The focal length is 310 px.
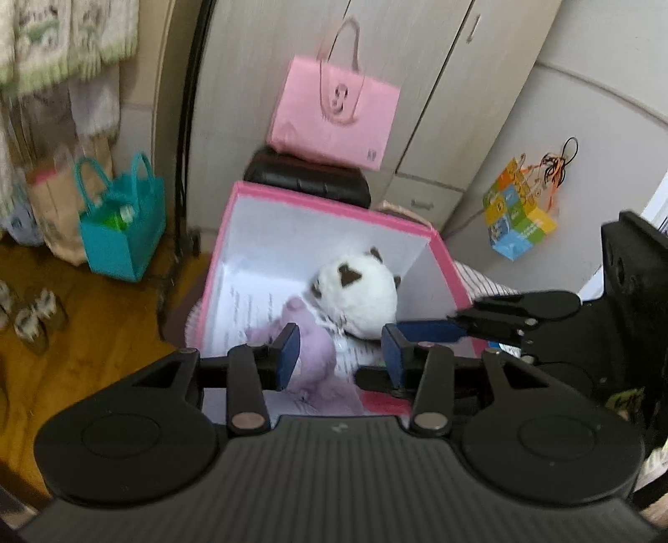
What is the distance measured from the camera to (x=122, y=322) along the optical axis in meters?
0.85

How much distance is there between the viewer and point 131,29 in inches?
20.96

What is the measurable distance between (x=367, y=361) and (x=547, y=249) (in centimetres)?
77.3

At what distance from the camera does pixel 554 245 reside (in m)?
0.75

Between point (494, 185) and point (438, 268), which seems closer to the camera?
point (438, 268)

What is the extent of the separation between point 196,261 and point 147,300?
0.26 m

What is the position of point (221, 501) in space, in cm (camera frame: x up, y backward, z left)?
(-3.8, -3.5, 1.8)

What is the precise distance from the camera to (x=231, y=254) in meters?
0.30

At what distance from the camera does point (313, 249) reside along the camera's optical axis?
309 mm

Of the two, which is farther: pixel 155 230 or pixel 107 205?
pixel 155 230

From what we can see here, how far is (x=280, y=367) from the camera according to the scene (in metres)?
0.11

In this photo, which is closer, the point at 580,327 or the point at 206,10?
the point at 580,327

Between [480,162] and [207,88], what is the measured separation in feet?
3.30

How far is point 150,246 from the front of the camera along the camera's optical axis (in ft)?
2.79

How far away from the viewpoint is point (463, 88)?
868 millimetres

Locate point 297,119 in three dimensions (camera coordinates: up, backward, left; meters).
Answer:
(0.360, -0.751, 0.104)

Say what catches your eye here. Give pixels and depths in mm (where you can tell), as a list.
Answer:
- pink box [334,207]: 281 mm
- teal tote [121,234]: 650 mm
- wood floor [96,326]: 797 mm
- brown paper bag [54,209]
- pink paper bag [334,113]: 769 mm
- pale wardrobe [418,84]: 846 mm

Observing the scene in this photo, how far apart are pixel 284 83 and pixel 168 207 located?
0.67m
